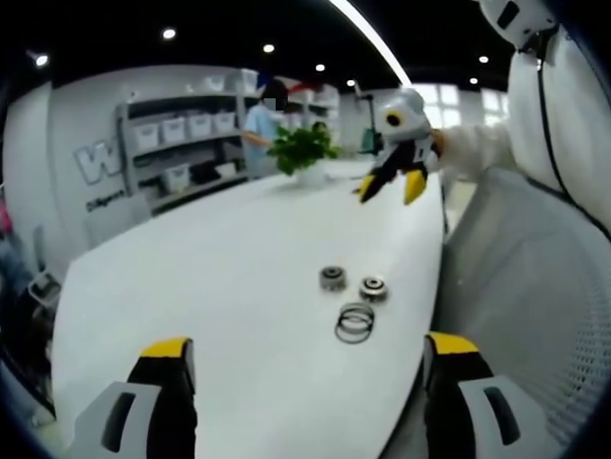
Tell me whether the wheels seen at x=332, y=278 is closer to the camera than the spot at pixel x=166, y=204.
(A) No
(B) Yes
(B) Yes
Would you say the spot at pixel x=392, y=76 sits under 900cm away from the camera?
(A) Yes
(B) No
(A) Yes
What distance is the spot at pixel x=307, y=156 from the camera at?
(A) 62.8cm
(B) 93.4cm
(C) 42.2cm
(B) 93.4cm
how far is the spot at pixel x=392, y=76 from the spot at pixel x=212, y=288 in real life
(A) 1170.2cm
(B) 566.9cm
(B) 566.9cm
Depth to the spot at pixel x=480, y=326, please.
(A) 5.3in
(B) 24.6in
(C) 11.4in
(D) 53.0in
(A) 5.3in
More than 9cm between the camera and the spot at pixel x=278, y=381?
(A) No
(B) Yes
(B) Yes
